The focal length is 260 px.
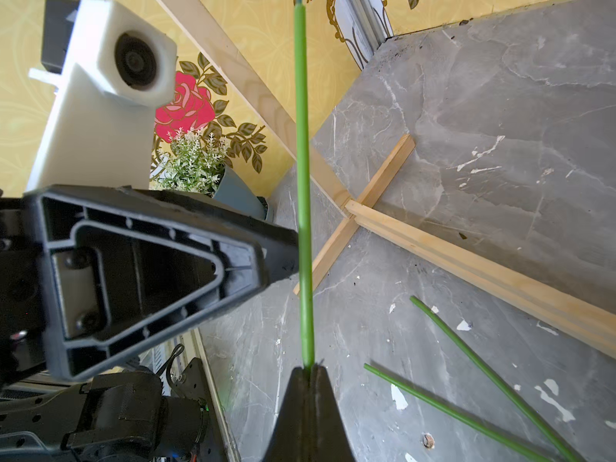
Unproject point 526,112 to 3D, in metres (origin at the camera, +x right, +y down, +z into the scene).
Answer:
(0.258, -0.131, 0.313)

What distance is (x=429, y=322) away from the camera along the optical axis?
0.26 meters

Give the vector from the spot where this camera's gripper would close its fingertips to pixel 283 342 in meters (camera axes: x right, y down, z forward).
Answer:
(-0.032, 0.092, 0.260)

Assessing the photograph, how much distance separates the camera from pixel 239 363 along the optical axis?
0.39 meters

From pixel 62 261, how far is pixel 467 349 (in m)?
0.28

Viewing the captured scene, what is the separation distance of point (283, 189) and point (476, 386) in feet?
1.41

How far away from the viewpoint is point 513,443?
187 mm

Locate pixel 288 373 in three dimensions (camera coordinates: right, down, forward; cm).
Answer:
(-2.4, 16.8, 32.9)

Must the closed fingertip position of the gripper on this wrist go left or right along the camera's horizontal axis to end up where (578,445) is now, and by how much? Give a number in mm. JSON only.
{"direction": "right", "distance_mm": 180}

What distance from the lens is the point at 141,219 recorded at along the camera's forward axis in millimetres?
83

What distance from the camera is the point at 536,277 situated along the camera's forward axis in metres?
0.23

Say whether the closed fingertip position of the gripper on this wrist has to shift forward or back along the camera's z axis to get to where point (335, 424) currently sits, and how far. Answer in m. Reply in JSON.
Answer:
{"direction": "back", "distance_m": 0.029}

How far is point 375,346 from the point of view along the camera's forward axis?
0.925 ft

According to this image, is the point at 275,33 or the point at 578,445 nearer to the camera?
the point at 578,445

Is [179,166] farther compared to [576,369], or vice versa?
[179,166]

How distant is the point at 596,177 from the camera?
24.1cm

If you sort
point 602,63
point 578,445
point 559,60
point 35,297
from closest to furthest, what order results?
point 35,297 → point 578,445 → point 602,63 → point 559,60

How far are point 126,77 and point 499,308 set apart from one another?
0.30m

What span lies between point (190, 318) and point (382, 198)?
1.100ft

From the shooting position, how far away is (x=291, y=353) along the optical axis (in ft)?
1.12

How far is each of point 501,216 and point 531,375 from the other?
0.14 metres

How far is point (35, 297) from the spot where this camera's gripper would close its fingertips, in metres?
0.10

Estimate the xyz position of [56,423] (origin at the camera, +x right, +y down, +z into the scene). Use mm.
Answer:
(-251, 179, 254)

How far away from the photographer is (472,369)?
0.23 m

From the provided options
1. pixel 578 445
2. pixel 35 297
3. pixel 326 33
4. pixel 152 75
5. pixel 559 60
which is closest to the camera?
pixel 35 297

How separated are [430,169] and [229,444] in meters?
0.42

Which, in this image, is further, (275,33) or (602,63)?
(275,33)
